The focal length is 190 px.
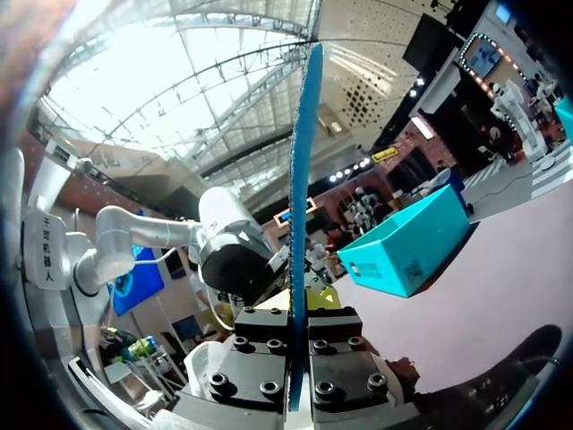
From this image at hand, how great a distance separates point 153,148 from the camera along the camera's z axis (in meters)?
3.53

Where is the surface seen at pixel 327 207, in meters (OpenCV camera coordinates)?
(1.018, -0.473, 6.780)

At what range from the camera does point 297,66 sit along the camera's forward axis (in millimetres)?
4231

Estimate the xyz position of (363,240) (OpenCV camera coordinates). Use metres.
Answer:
(0.250, 0.078, 0.707)

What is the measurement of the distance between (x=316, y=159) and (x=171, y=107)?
16.751ft

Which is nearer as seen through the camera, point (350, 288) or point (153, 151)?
point (350, 288)

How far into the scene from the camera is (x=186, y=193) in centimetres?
515.9

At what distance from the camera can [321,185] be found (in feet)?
23.00

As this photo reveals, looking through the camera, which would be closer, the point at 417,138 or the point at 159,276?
the point at 159,276

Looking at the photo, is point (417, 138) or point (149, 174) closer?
point (149, 174)

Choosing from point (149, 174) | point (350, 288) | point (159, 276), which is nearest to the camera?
point (350, 288)

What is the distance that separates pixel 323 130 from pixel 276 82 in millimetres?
2479

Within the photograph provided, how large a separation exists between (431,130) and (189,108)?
24.019ft

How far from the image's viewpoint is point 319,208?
692.1cm

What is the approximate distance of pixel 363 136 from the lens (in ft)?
19.39

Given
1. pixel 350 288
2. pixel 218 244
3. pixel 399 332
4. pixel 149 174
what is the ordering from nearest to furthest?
pixel 218 244, pixel 399 332, pixel 350 288, pixel 149 174

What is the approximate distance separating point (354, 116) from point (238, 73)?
404.3 cm

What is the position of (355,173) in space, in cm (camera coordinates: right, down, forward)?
(199.6, -165.6, 629.4)

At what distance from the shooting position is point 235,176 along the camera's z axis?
6.16 m

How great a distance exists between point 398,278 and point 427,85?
7.09m

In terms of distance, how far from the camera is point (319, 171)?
22.644 feet

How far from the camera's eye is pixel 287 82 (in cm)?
452.3

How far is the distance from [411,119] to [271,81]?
189.69 inches
